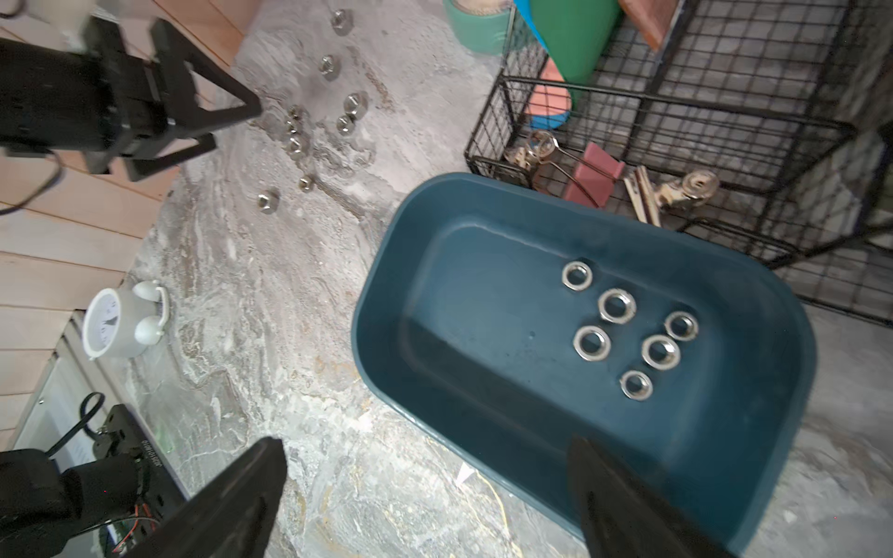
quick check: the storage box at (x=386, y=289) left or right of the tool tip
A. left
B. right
A. left

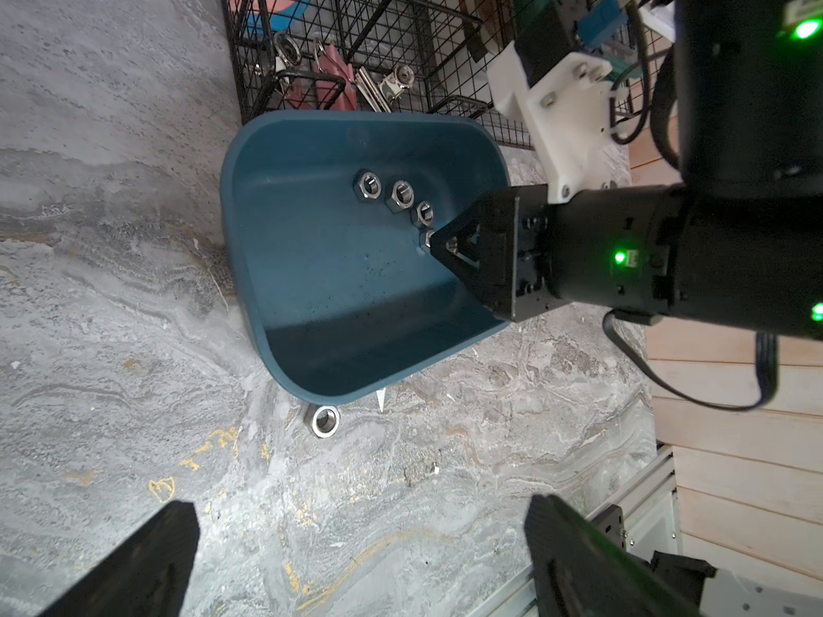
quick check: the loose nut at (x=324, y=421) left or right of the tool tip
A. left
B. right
A. left

